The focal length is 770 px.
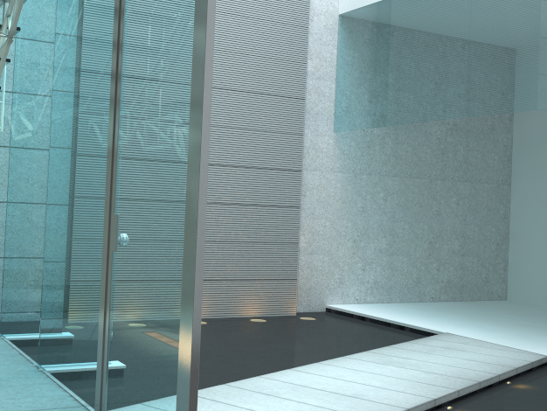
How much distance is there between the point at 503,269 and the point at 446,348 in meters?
3.41

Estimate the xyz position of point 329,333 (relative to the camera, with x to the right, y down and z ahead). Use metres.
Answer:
(0.42, 0.95, 5.81)

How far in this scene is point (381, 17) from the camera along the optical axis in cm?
655

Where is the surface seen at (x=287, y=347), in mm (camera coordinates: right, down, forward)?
(94, 936, 5138)

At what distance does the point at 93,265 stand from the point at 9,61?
1.90 m

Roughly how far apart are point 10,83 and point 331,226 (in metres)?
3.33

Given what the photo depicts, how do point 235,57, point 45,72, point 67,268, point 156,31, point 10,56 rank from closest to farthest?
point 156,31 → point 67,268 → point 45,72 → point 10,56 → point 235,57

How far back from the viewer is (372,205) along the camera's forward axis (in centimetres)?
732

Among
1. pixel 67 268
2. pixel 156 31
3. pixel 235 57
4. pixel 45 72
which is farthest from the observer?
pixel 235 57

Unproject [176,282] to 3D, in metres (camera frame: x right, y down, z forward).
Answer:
(-0.30, 0.24, 2.43)

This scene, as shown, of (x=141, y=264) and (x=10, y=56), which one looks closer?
(x=141, y=264)

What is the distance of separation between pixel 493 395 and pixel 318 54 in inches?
150

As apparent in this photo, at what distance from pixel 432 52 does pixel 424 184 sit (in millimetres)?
1927

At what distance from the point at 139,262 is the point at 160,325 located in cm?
29

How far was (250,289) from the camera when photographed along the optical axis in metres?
6.44

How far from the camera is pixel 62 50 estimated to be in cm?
373

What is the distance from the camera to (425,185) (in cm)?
765

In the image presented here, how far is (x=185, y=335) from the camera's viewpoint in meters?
2.34

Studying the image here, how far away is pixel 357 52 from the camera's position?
6810 millimetres

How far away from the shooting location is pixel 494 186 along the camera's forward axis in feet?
26.7

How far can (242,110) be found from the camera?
251 inches

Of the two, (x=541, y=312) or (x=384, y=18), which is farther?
(x=541, y=312)

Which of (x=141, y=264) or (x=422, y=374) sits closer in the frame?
(x=141, y=264)
